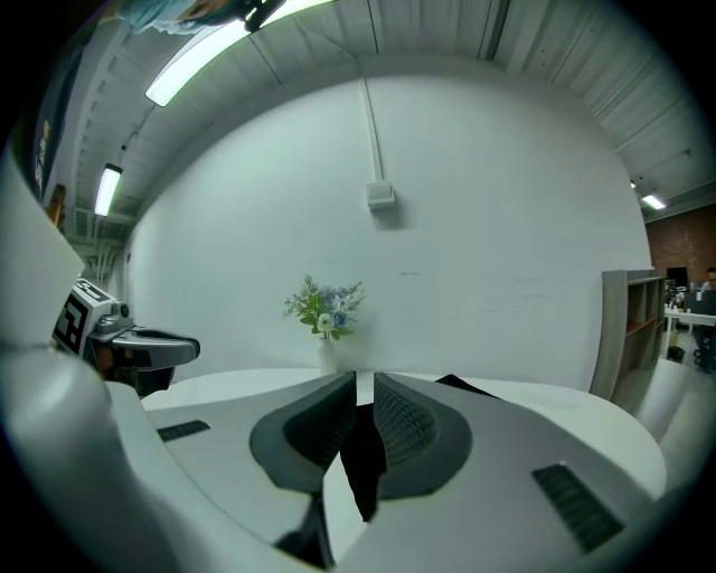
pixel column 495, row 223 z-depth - 47 cm
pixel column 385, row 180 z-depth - 55 cm
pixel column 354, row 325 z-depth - 56 cm
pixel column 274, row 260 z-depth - 62 cm
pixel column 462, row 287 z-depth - 50 cm
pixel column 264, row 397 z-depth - 7 cm
